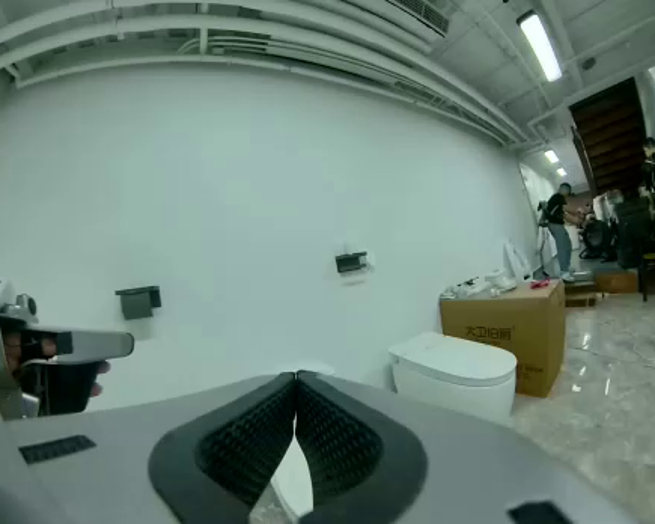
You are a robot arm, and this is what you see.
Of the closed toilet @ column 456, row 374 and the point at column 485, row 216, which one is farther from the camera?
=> Looks like the point at column 485, row 216.
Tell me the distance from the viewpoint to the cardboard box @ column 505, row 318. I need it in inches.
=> Around 51.0 inches.
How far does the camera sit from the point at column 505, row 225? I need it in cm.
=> Maybe 265.7 centimetres.
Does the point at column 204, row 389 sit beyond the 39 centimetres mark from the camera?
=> yes
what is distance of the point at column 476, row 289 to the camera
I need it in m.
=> 1.693 metres or so.
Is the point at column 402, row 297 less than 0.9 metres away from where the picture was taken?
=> no
